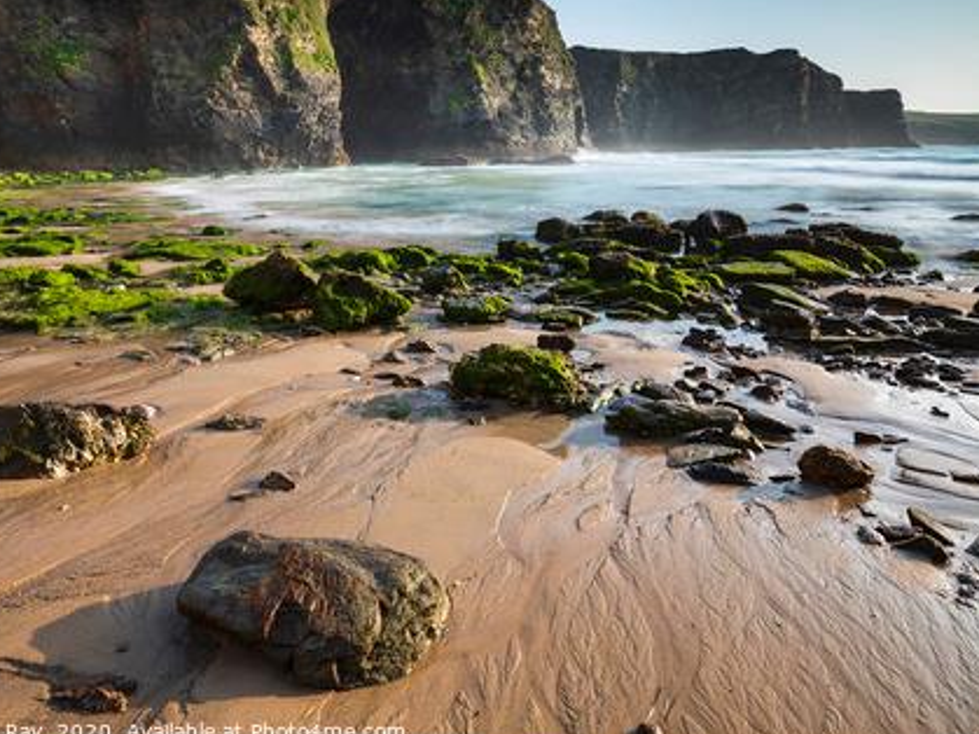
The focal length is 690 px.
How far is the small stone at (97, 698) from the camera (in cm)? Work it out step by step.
Endpoints: (48, 695), (133, 695)
Real size ≈ 31.4 cm
Apparent size = 133 − 48 = 85 px
Distance = focal length × real size ÷ apparent size = 690 × 31.4 ÷ 85 = 254.9 cm
